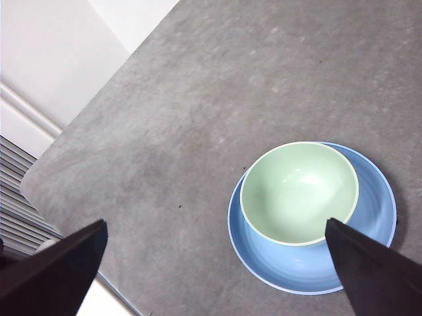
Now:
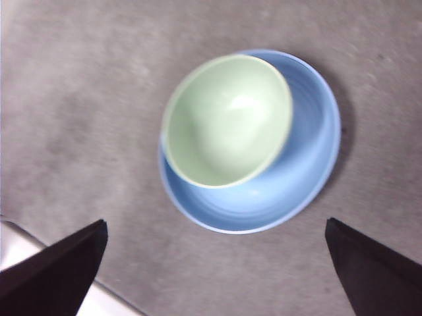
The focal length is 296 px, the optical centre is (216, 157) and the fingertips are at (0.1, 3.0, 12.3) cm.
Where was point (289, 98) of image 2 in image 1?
[357, 183]
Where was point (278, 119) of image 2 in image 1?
[340, 201]
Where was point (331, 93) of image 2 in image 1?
[390, 188]
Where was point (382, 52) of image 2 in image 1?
out of view
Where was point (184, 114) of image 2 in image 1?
[256, 178]
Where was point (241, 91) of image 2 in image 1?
[310, 171]
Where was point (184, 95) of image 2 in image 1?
[260, 163]
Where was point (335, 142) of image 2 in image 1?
[392, 229]
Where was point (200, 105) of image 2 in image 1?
[272, 174]
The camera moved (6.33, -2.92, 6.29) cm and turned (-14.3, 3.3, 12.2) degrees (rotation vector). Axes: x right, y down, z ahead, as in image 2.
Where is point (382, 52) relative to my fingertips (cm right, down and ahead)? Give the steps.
Match in image 1: out of view, so can't triangulate
Estimated depth ≈ 29.2 cm
Right of the camera ≈ 16.2 cm
Down from the camera ≈ -10.2 cm
From the fingertips = (right, down, depth) - fingertips = (16.2, -10.2, 29.2) - (0.1, 3.0, 12.3) = (16.1, -13.2, 16.9) cm
Between the fingers? no
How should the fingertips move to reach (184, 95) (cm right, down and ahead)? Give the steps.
Match in image 1: (260, 163)
Lens distortion: small
With the camera's turn undone = (260, 163) rotated by (14.3, -3.3, -12.2) degrees = (236, 81)
Parallax in x = 236 - 184 = 52 px
Pixels from centre = 236 - 216 = 20 px
Depth = (focal length × move right - pixels from centre × move ahead) / parallax = (296 × 6.33 - 20 × 6.29) / 52 = (1873.68 - 125.8) / 52 = 1747.88 / 52 = 33.6 cm
Right of the camera = (x - centre x) × depth / focal length = (184 - 216) × 33.6 / 296 = -3.6 cm
Down from the camera = (y - centre y) × depth / focal length = (95 - 157) × 33.6 / 296 = -7.0 cm
From the fingertips = (right, down, depth) - fingertips = (-3.6, -7.0, 33.6) - (0.1, 3.0, 12.3) = (-3.7, -10.0, 21.3) cm
Between the fingers? no
